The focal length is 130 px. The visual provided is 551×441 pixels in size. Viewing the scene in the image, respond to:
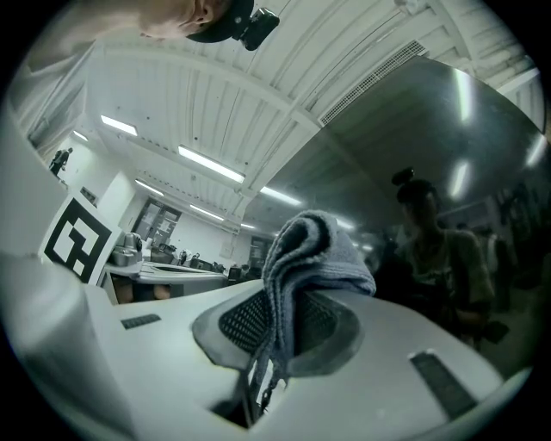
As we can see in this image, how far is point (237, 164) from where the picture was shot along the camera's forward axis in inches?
89.53

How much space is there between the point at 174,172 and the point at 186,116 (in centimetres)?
194.0

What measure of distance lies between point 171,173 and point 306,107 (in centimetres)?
365.0

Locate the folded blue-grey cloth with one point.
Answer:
(312,247)

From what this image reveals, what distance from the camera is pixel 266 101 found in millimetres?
1120

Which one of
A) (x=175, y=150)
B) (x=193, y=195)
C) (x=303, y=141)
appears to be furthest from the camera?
(x=193, y=195)

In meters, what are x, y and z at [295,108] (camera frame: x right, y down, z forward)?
(0.174, -1.151, 1.153)

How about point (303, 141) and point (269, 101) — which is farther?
point (303, 141)

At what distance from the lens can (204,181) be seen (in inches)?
115.56

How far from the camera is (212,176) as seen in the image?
257.3 centimetres

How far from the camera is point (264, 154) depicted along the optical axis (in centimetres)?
194.2

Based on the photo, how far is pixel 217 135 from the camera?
177.6cm

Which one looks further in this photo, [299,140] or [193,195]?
[193,195]

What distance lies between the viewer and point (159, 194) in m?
3.438

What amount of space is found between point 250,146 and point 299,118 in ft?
3.065

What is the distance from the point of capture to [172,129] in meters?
1.690

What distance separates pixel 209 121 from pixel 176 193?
10.306ft

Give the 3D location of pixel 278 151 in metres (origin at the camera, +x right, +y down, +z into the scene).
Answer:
(-0.014, -0.997, 1.863)
